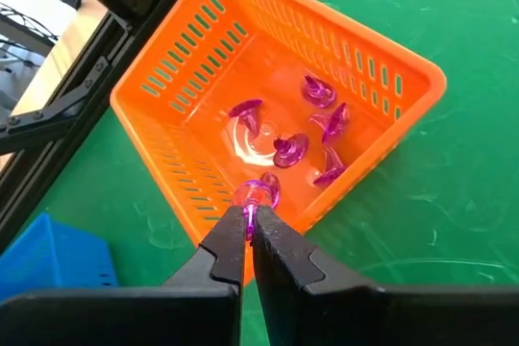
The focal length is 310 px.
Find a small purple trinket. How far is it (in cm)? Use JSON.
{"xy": [317, 90], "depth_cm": 18.1}
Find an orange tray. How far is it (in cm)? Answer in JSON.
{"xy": [232, 51], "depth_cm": 22.0}
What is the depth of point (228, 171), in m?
0.207
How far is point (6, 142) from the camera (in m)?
0.277
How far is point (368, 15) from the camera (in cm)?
18.1
